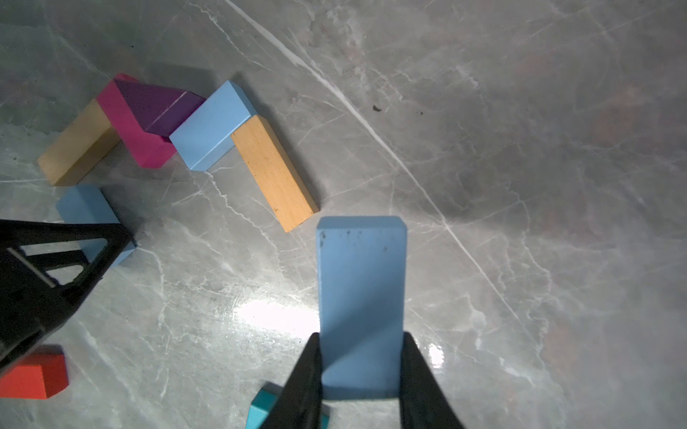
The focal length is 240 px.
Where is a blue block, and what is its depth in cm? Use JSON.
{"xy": [361, 245], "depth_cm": 7.7}
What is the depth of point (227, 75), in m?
0.182
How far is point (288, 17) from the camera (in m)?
0.172
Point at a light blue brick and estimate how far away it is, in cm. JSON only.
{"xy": [82, 206], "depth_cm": 18.7}
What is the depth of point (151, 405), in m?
0.214
